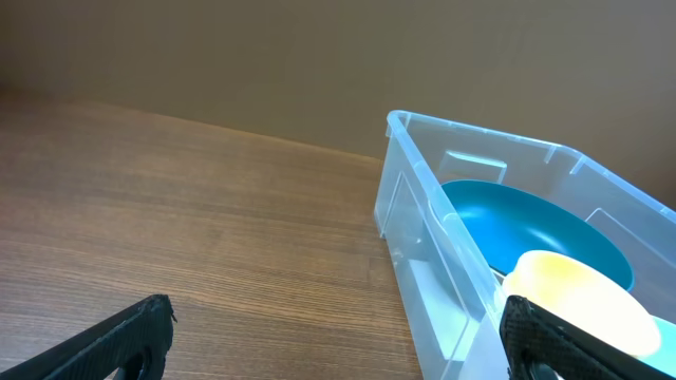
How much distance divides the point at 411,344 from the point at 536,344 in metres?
0.240

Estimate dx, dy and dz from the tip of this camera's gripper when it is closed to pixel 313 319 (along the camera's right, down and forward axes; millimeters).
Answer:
(-21, 78, 204)

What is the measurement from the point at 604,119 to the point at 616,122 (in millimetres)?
24

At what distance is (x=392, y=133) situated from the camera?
39.4cm

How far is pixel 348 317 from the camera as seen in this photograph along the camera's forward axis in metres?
0.308

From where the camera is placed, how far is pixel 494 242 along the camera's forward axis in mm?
420

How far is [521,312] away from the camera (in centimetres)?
8.5

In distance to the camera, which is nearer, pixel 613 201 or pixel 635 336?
pixel 635 336

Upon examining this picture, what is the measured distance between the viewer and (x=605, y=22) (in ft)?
1.700

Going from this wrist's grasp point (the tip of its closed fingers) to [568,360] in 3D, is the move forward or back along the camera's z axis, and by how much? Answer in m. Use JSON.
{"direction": "back", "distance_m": 0.027}

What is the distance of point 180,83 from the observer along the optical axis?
56.4 centimetres

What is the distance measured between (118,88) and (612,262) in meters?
0.726

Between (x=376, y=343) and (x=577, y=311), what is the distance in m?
0.151

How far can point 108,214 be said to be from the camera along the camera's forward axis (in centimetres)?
35.4

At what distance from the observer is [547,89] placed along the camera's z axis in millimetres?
573

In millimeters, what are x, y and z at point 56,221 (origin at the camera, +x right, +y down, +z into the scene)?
(-276, 29, 332)

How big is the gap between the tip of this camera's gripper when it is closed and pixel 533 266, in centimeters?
18.2

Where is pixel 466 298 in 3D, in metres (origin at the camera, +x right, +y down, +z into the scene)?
(0.073, 0.061, 0.195)

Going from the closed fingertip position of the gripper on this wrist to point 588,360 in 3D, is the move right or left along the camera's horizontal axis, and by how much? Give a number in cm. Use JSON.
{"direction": "right", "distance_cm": 4.8}

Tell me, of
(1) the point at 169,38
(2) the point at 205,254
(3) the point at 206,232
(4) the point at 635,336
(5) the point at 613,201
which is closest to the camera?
(4) the point at 635,336

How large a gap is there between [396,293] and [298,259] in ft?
0.350

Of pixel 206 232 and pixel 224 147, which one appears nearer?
pixel 206 232

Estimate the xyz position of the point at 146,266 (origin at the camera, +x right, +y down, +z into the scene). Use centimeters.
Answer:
(-17.4, 6.8, 30.7)

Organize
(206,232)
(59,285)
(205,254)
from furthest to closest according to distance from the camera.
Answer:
(206,232) → (205,254) → (59,285)

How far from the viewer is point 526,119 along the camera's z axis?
1.974ft

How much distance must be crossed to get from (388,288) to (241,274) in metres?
0.147

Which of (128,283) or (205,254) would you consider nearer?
(128,283)
